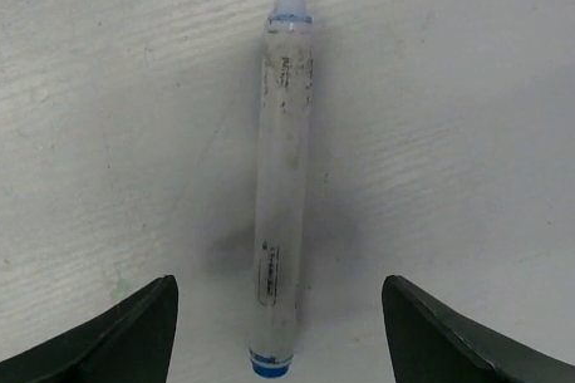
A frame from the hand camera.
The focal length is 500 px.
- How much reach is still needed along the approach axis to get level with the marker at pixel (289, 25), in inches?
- Around 1.8 inches
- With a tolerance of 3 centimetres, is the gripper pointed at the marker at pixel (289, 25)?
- No
